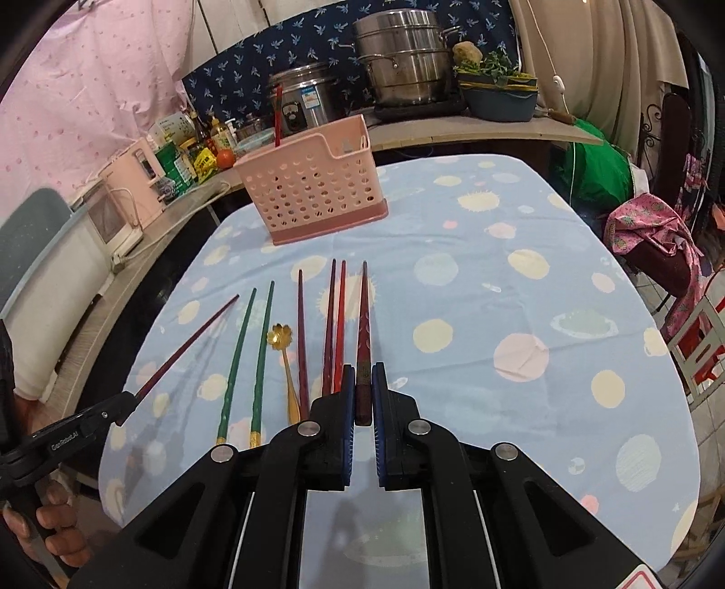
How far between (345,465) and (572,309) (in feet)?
0.825

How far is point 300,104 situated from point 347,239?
683mm

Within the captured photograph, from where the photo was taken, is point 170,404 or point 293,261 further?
point 293,261

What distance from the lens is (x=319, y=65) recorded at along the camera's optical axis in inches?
26.25

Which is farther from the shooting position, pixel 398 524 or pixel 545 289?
pixel 545 289

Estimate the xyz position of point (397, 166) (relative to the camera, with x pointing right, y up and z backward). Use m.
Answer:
(0.067, 0.278, -0.517)

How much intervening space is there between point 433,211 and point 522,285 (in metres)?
0.174

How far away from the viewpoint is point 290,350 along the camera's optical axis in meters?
0.271

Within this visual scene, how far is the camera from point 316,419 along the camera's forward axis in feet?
0.266

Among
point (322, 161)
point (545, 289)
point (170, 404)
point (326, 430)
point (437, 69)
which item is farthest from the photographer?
point (437, 69)

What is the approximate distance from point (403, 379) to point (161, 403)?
0.957 feet

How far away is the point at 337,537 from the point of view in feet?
0.474

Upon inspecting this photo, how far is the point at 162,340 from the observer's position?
343 mm

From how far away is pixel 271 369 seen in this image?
0.261 m

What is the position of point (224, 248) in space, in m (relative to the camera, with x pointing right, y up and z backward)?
(-0.265, 0.107, -0.478)

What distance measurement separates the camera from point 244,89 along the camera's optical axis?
88.2cm

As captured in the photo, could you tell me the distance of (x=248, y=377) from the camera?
0.857 feet

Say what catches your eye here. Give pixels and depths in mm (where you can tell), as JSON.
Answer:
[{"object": "chair", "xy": [659, 266]}, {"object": "table", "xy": [521, 317], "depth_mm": 222}]
